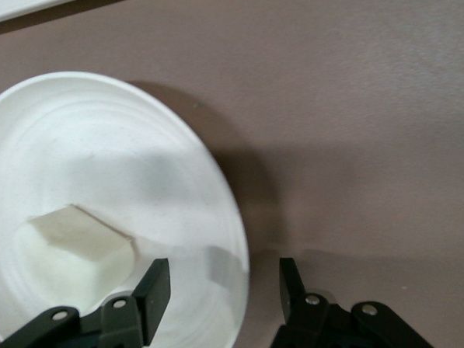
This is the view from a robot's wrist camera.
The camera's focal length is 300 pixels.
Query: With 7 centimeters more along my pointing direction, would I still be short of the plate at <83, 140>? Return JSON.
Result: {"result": false}
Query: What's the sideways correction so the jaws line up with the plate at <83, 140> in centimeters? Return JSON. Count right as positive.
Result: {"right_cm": -8.8}
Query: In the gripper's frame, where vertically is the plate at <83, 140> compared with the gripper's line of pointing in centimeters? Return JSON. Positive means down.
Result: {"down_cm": -7.1}
